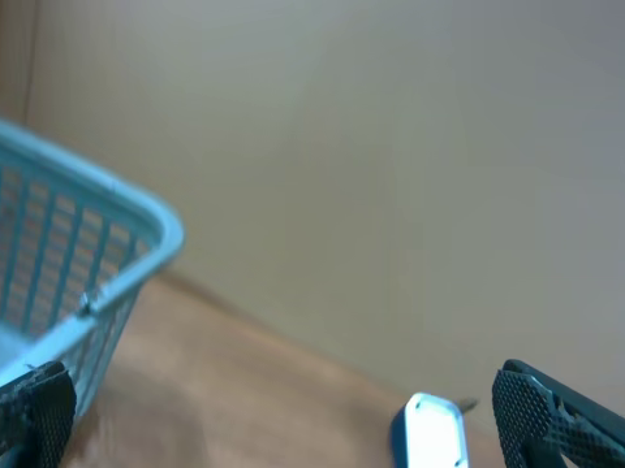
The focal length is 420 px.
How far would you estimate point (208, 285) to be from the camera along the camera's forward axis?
74.6 centimetres

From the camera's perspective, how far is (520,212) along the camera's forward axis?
1.958ft

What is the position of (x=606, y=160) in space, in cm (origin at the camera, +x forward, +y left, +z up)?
(55.1, -36.6, 9.2)

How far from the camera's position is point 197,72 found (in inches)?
23.32

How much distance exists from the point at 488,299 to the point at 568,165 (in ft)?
0.723

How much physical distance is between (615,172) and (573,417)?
1.966ft

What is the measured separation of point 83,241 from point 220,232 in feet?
0.860

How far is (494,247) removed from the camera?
624 mm

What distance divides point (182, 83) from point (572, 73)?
1.653 feet

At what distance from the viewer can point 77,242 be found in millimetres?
456

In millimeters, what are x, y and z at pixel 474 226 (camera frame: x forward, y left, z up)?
(617, -229, 10)

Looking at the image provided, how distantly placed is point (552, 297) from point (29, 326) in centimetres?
72.9

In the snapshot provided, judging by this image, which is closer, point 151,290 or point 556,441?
point 556,441

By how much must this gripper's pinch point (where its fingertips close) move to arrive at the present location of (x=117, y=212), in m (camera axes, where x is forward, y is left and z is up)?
(0.334, 0.196, 0.057)

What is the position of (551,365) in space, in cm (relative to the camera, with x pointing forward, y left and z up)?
(68.9, -37.6, -20.9)

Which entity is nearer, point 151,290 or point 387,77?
point 387,77

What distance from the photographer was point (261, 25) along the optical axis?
55.3cm

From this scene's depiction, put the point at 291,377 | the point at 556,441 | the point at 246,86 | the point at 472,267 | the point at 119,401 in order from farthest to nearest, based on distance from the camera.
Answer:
the point at 291,377 → the point at 472,267 → the point at 246,86 → the point at 119,401 → the point at 556,441

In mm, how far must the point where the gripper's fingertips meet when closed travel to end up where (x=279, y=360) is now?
642

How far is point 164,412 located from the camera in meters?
0.540

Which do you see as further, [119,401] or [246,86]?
[246,86]

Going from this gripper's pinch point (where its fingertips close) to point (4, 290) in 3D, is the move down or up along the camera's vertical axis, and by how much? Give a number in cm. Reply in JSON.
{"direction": "down", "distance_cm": 3.8}

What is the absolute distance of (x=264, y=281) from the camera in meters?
0.720

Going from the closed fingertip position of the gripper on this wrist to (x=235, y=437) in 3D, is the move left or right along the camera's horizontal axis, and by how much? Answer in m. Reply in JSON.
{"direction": "left", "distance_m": 0.096}

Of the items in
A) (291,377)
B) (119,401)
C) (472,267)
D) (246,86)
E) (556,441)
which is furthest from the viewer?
(291,377)

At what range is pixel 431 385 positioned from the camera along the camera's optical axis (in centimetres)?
74.8

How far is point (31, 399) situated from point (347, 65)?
55.0 cm
